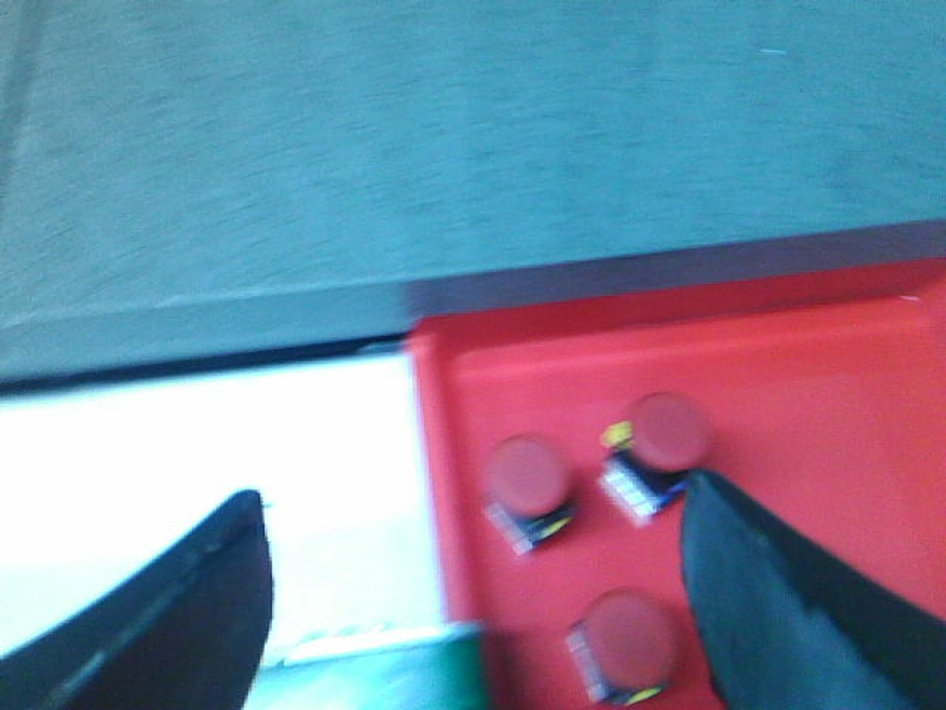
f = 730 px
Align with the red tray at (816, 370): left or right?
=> right
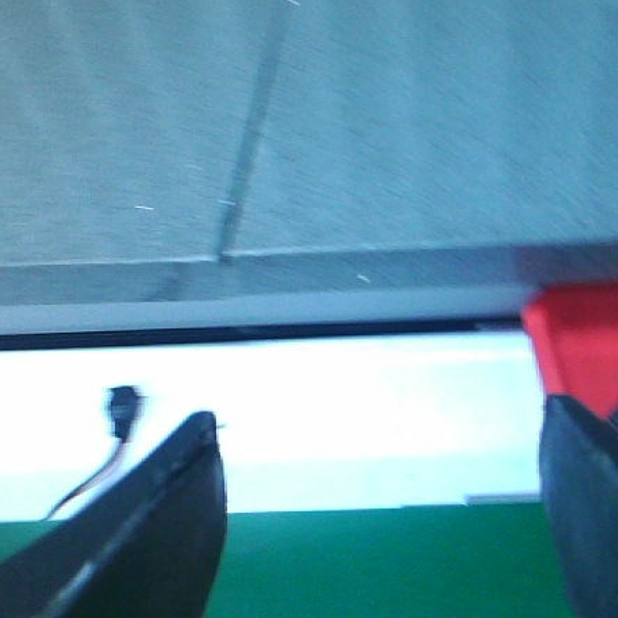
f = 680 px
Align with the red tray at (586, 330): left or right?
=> right
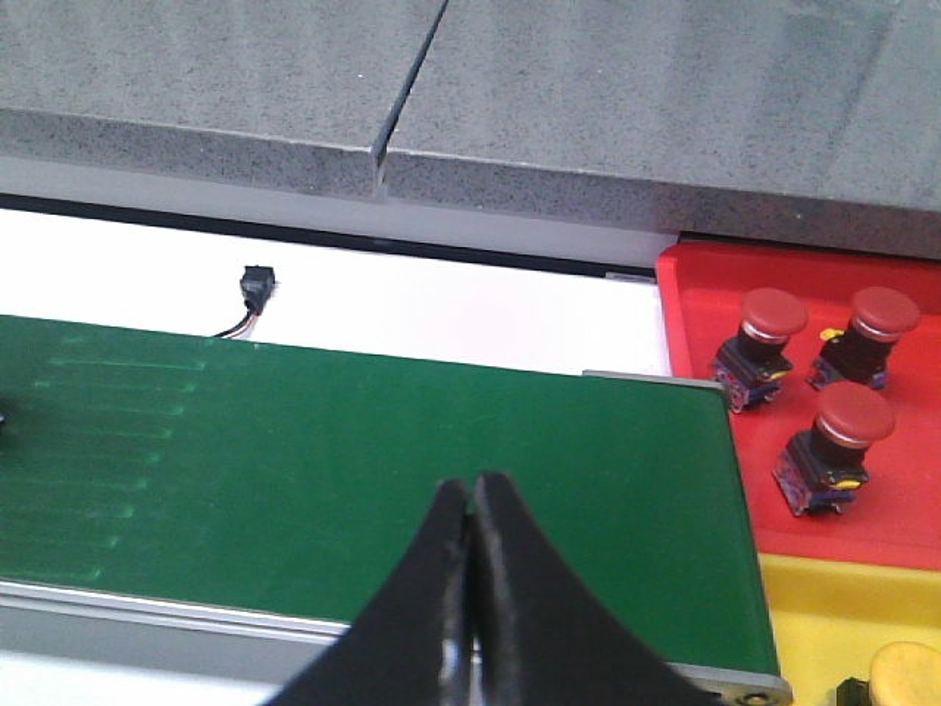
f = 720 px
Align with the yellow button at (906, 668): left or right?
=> right
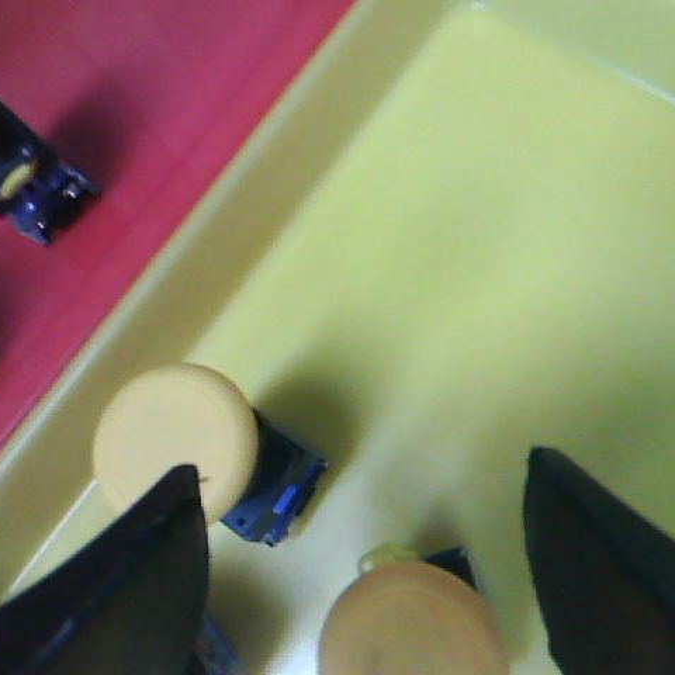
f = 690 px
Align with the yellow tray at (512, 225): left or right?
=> right
